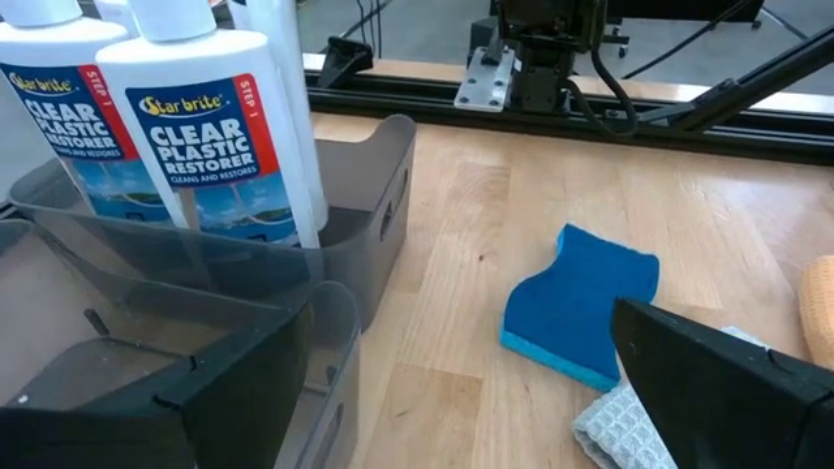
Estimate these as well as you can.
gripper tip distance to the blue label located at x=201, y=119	0.138 m
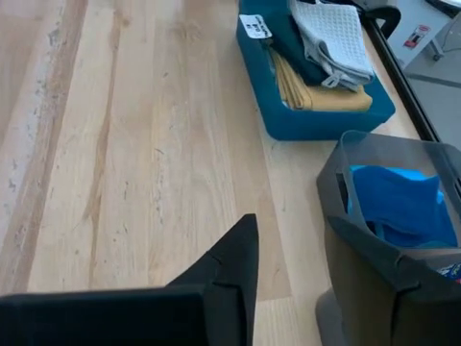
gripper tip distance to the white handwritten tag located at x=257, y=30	0.408 m
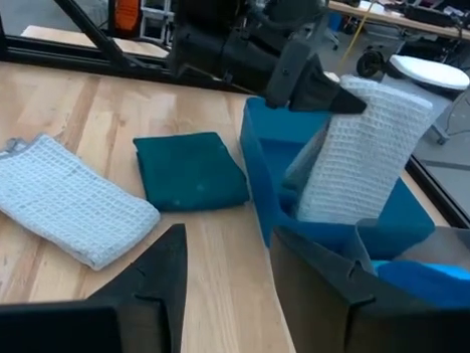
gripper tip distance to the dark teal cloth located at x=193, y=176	0.304 m
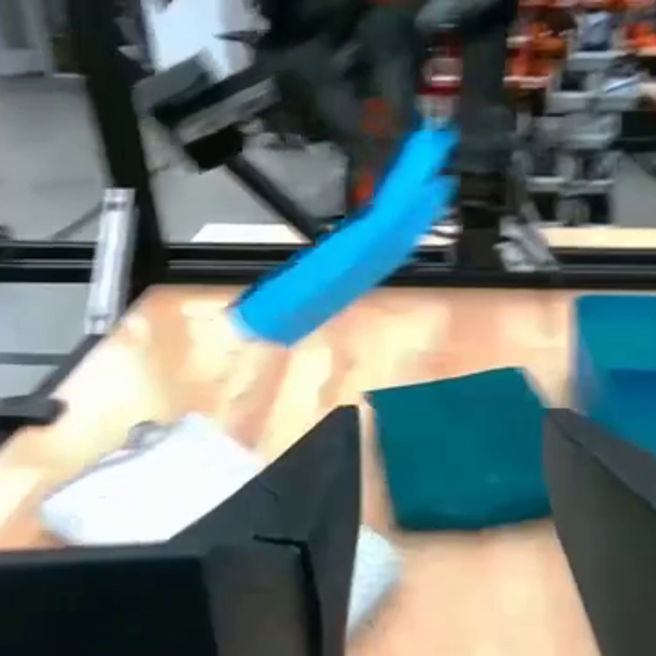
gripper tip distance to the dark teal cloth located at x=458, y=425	0.301 m
